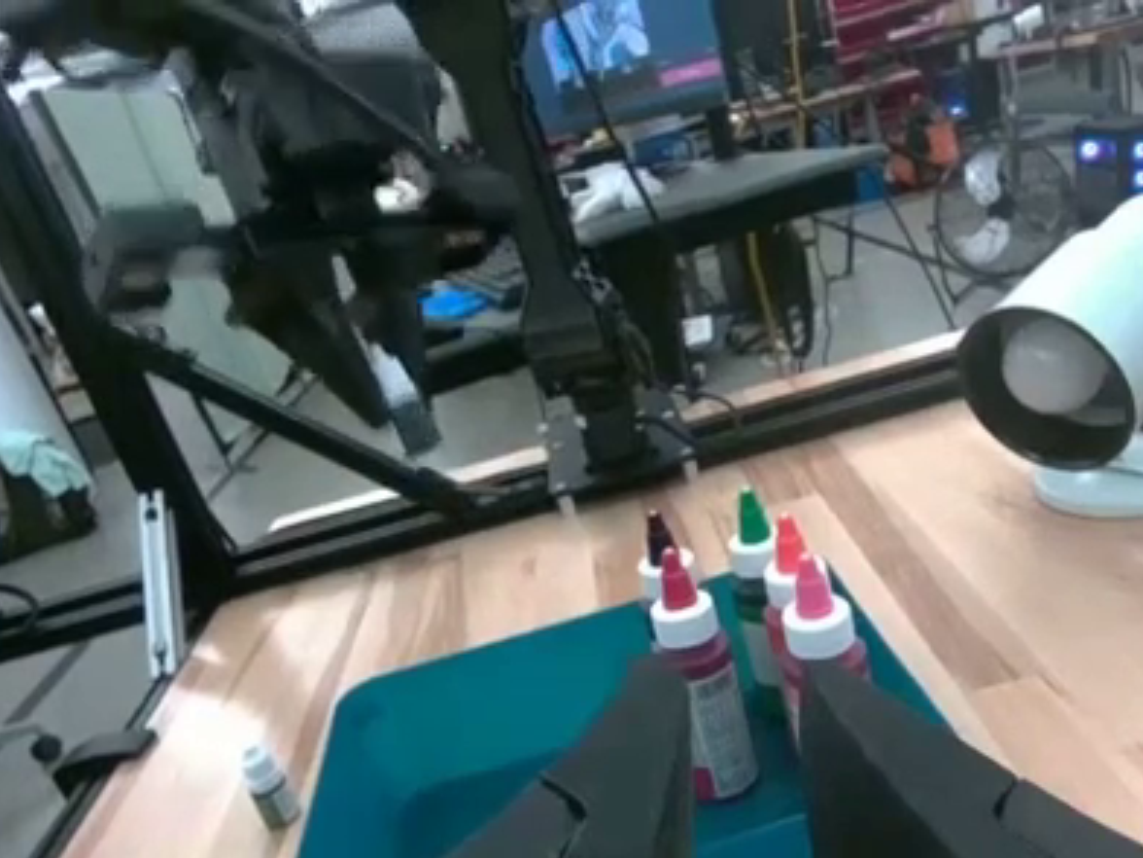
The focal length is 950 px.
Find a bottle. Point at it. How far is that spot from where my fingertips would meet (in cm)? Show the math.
Where the fingertips would meet: pixel (744, 691), depth ≈ 10.9 cm
Bottle: pixel (692, 643), depth ≈ 40.0 cm
Forward = object depth - fingertip depth = 40.0 - 10.9 = 29.1 cm
Right of the fingertips ≈ 0.7 cm
Down from the fingertips ≈ 2.9 cm
Straight-line distance = sqrt(forward^2 + right^2 + down^2) = sqrt(29.1^2 + 0.7^2 + 2.9^2) = 29.3 cm
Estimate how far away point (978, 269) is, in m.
3.795
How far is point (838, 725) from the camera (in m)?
0.088
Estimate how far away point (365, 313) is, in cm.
40.9
